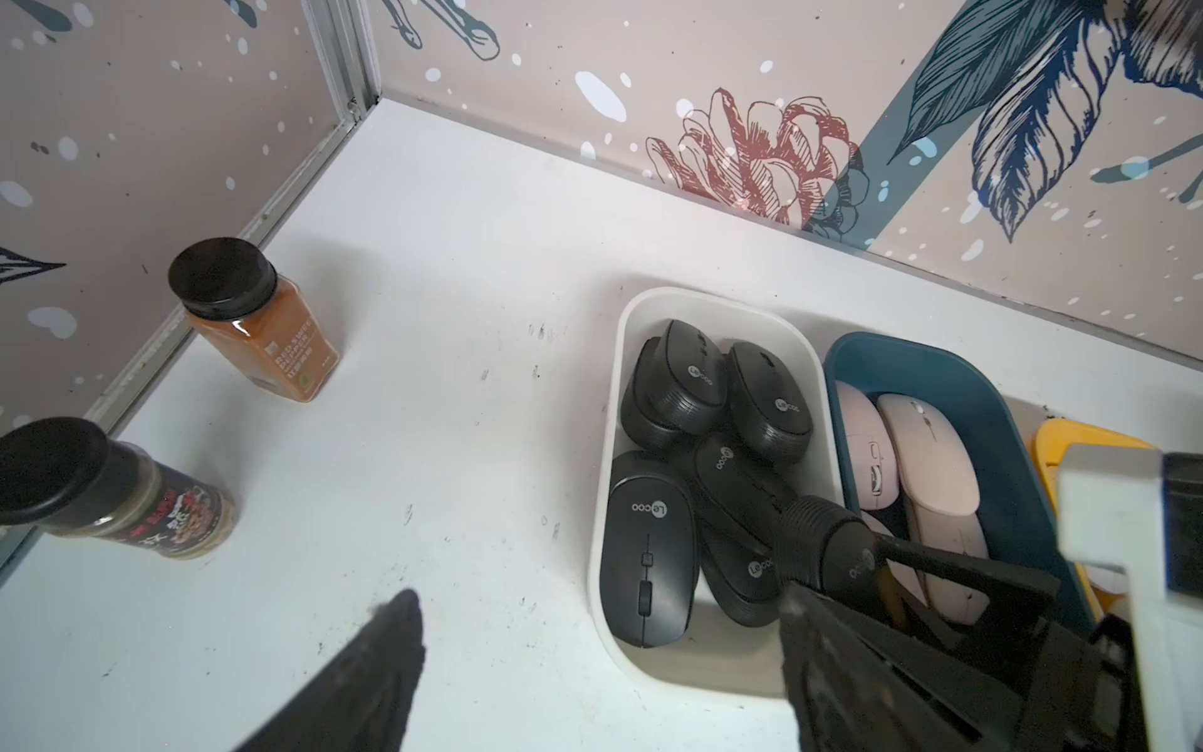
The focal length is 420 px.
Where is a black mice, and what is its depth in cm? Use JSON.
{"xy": [649, 541], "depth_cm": 24.4}
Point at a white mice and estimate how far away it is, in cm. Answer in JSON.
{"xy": [937, 476], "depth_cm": 33.0}
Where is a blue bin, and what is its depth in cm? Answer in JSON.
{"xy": [883, 364], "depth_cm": 37.5}
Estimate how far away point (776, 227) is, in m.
0.53
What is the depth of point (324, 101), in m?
0.46
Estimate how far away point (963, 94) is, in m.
0.40
